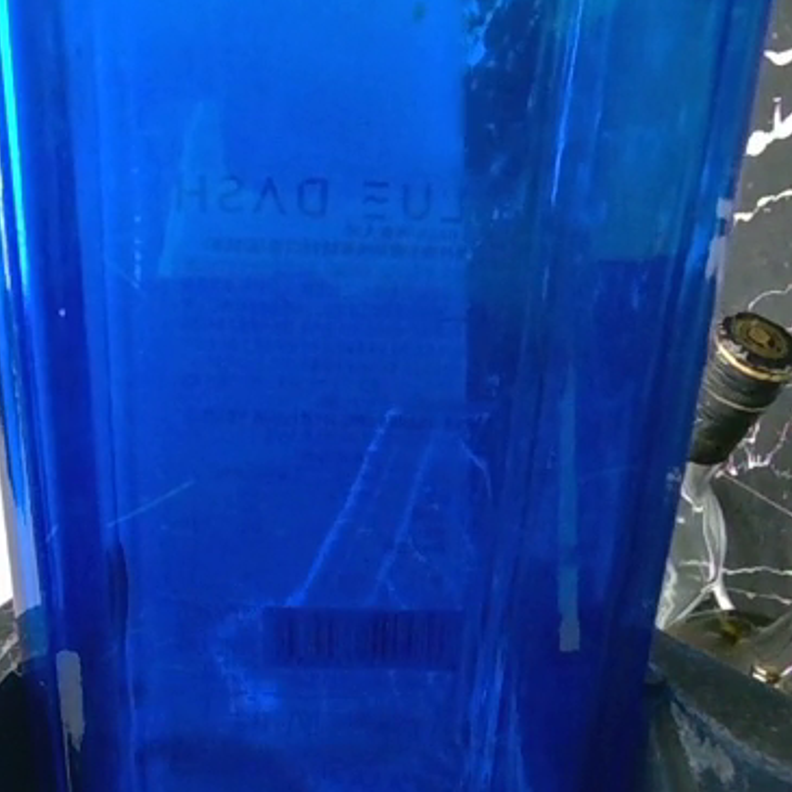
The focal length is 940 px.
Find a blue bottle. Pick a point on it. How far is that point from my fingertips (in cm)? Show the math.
Where the fingertips would meet: pixel (328, 570), depth ≈ 14.9 cm
Blue bottle: pixel (356, 146), depth ≈ 6.9 cm
Forward = object depth − fingertip depth = 6.9 − 14.9 = -8.0 cm
Right of the fingertips ≈ 0.3 cm
Down from the fingertips ≈ -4.1 cm
Straight-line distance = √(forward² + right² + down²) = √((-8.0)² + 0.3² + (-4.1)²) = 9.0 cm
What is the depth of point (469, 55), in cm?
6.7
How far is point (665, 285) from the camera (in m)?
0.075
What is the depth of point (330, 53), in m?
0.067
